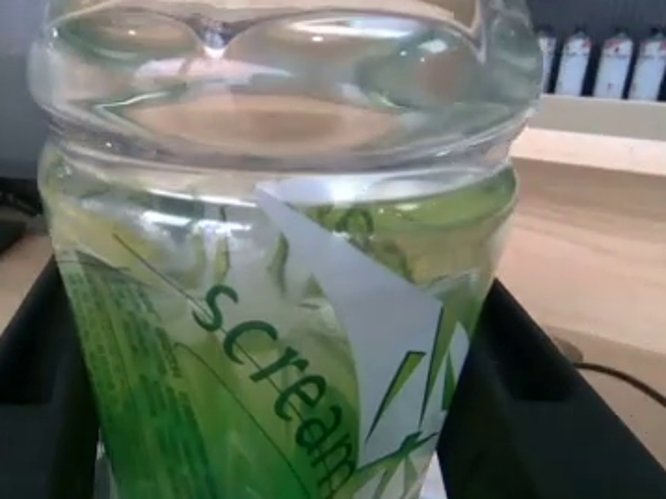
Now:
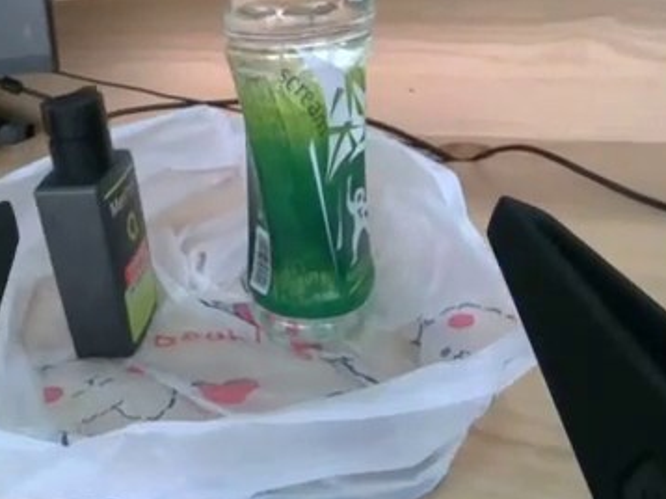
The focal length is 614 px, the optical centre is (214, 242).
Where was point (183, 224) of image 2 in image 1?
hidden
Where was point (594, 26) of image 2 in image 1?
out of view
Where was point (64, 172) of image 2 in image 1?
hidden
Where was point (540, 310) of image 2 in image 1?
on the gripper
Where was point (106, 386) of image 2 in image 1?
out of view
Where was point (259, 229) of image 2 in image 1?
out of view
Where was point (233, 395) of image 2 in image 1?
out of view
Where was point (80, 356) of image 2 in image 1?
out of view
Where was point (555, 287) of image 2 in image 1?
on the gripper
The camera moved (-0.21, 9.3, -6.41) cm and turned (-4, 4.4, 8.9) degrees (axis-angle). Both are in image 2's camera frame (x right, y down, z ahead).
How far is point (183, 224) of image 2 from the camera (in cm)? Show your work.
In image 1: hidden, so can't triangulate
Depth by eye ≈ 40.6 cm
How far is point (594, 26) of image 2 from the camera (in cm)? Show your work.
In image 1: out of view, so can't triangulate
Depth by eye ≈ 49.9 cm
